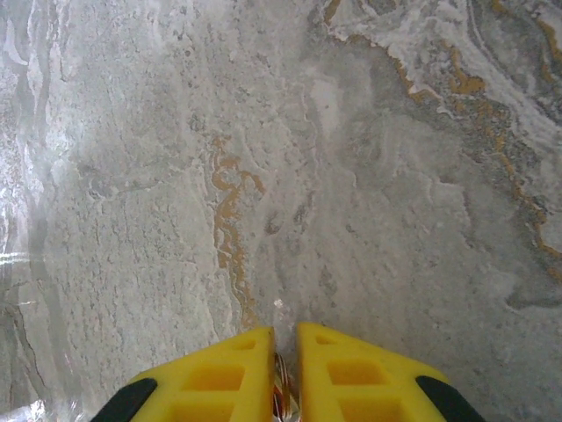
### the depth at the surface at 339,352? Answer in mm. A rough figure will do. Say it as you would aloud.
seventy-four millimetres

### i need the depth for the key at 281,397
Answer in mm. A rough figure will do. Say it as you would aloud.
ninety-seven millimetres

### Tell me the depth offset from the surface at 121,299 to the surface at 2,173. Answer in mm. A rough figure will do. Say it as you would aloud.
forty-nine millimetres

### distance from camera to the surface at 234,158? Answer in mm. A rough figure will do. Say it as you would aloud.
one hundred thirteen millimetres

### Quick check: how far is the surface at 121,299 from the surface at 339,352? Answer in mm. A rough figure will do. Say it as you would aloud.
ninety-five millimetres

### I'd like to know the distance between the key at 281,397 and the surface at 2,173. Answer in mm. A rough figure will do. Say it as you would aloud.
one hundred eighty-six millimetres

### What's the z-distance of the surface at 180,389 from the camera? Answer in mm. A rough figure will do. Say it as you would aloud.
sixty-three millimetres

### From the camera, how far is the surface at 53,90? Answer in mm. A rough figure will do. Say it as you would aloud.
one hundred sixty-four millimetres

